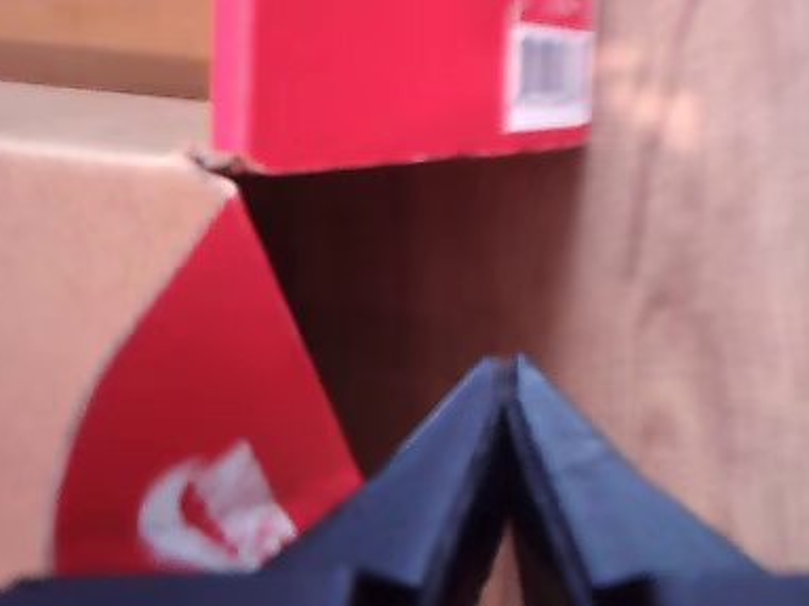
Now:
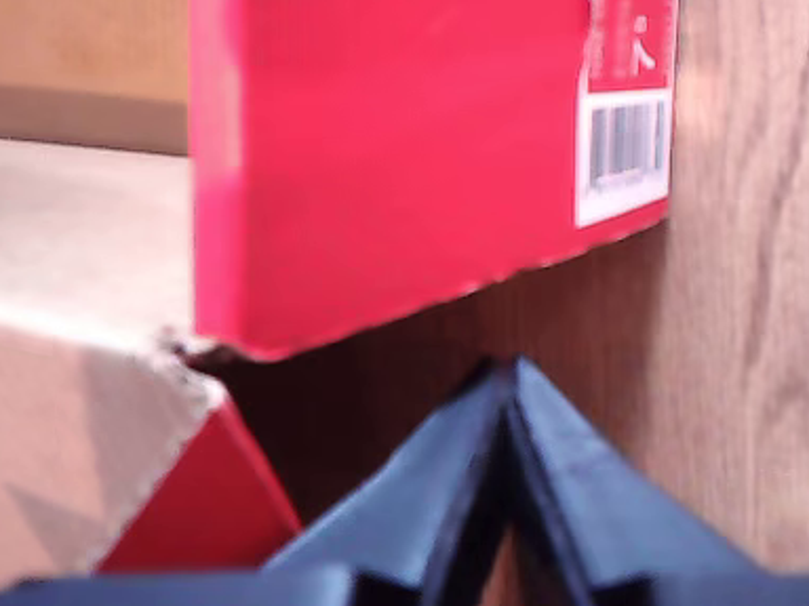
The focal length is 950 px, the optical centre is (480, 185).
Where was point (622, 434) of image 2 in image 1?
[528, 340]
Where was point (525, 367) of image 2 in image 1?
on the gripper
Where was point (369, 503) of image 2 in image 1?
on the gripper
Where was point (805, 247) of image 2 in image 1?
[677, 180]
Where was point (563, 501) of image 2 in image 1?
on the gripper
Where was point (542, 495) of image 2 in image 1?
on the gripper
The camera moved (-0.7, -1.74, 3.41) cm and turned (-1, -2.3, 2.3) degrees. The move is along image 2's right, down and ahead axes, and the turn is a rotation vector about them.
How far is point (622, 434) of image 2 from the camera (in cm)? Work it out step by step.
Match in image 1: (528, 340)
Lens distortion: small
Corrected for the turn = (528, 340) rotated by (1, 2.3, -2.3) degrees = (572, 321)
Shift in y = 321 - 434 = -113 px
Pixels from centre = 321 - 185 = 136 px
Depth = (focal length * move down - pixels from centre * move ahead) / shift = (950 * (-1.74) - 136 * 3.41) / (-113) = (-1653 - 463.76) / (-113) = -2116.76 / (-113) = 18.7 cm
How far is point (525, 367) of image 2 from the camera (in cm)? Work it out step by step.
Match in image 1: it moves with the camera, so can't triangulate
Depth: about 12.6 cm
